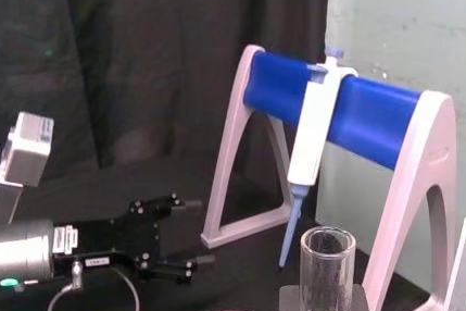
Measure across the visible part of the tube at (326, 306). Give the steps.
Real size ≈ 1.7 cm
Opposite edges: (300, 306), (350, 307)
Apparent size = sqrt((350 - 300)^2 + (307 - 306)^2) = 50 px
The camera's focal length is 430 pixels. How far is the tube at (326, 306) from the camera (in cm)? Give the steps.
Distance from the camera = focal length * real size / apparent size = 430 * 1.7 / 50 = 14.6 cm
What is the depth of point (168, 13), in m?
0.801
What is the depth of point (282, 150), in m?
0.639
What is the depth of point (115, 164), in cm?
85.4
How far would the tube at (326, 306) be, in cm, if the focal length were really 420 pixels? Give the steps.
Distance from the camera = focal length * real size / apparent size = 420 * 1.7 / 50 = 14.3 cm
